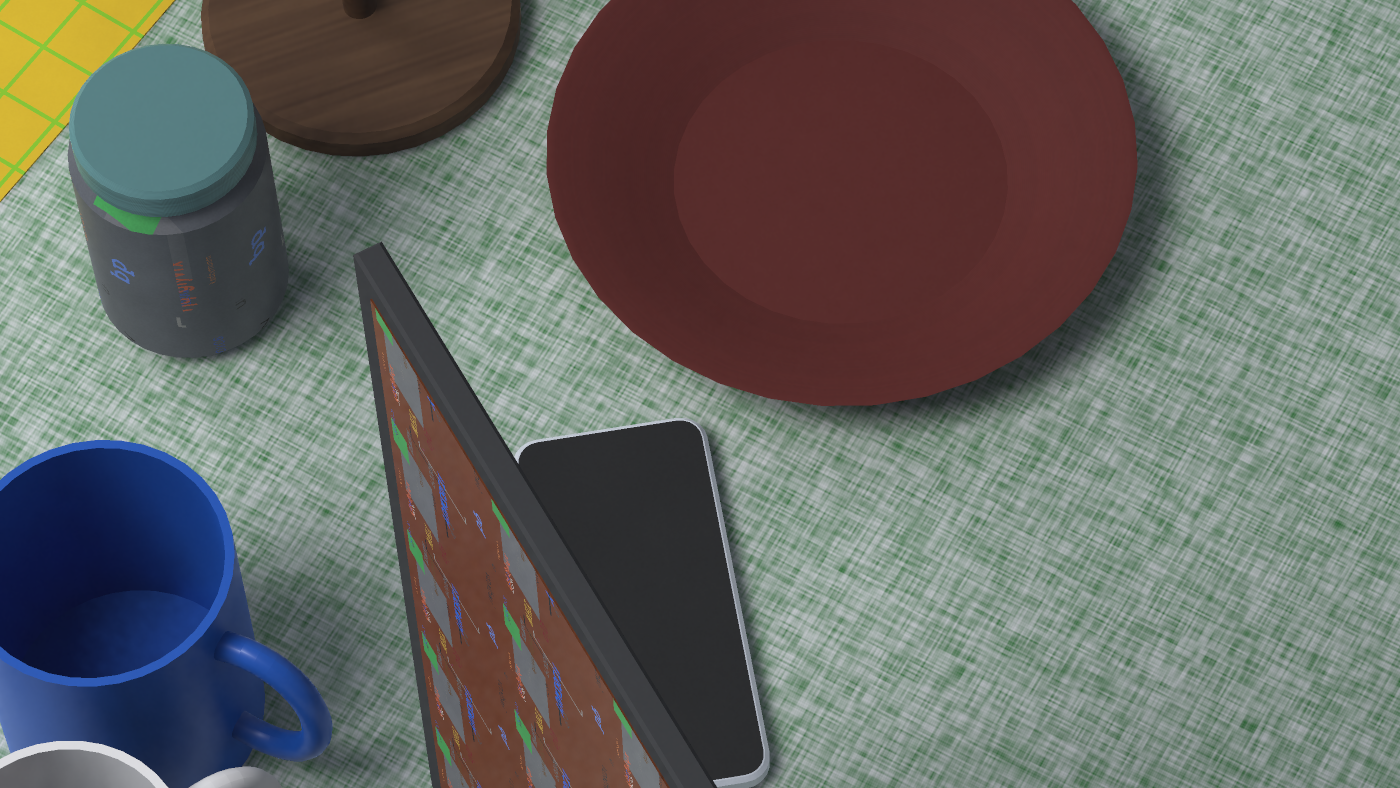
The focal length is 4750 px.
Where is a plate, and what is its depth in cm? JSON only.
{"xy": [841, 185], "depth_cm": 169.6}
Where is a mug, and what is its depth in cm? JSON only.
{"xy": [125, 601], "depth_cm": 161.7}
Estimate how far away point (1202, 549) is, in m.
1.626
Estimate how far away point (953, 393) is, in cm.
165.8
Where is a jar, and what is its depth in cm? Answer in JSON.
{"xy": [177, 200], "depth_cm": 157.8}
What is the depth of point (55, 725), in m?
1.520
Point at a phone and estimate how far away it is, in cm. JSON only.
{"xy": [662, 574], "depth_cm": 161.5}
